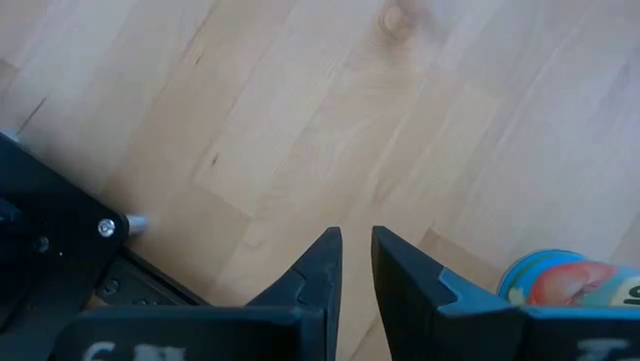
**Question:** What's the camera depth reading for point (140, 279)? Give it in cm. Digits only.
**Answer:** 18.5

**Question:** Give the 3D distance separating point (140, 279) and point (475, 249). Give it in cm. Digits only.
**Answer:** 19.4

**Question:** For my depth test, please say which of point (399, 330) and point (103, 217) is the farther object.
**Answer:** point (103, 217)

